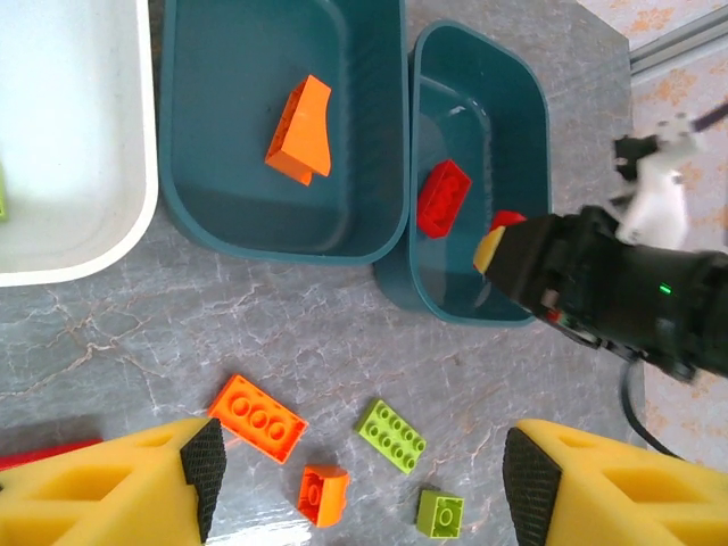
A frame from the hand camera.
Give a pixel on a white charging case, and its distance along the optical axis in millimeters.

White charging case not visible.

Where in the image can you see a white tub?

(x=68, y=137)

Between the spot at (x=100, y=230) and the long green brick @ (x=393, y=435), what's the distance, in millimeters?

258

